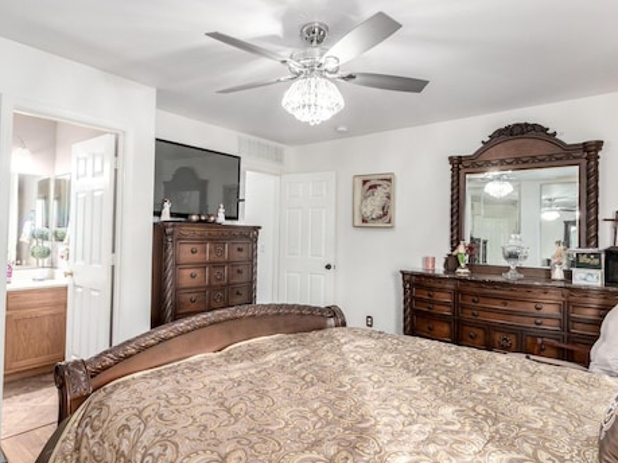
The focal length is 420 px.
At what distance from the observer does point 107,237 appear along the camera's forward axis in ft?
10.5

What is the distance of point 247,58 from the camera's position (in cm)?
276

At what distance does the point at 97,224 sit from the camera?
10.8 ft

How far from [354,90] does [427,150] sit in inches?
54.9

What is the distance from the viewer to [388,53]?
2.66 meters

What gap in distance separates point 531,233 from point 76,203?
408 cm

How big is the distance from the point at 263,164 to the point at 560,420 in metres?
4.24

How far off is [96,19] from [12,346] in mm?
2872

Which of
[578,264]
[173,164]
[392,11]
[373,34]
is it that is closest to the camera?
[373,34]

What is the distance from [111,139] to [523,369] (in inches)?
123

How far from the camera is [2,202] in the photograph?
8.09 feet

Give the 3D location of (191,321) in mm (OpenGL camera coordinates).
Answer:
(-570, -432, -1997)

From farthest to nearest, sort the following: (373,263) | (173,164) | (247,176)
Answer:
(247,176), (373,263), (173,164)

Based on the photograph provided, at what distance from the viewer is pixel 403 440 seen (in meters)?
1.19

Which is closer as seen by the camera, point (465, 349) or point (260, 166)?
point (465, 349)

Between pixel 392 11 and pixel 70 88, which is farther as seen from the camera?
pixel 70 88

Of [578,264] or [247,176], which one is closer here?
[578,264]

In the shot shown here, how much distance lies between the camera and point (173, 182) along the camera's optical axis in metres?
4.02

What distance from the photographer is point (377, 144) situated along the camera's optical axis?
4777mm

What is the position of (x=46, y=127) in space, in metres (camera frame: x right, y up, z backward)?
(-2.78, 1.10, -4.23)

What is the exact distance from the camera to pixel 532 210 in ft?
12.8

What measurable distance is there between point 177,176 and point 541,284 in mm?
3354

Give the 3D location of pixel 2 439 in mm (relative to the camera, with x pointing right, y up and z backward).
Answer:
(-1992, -1346, -2626)
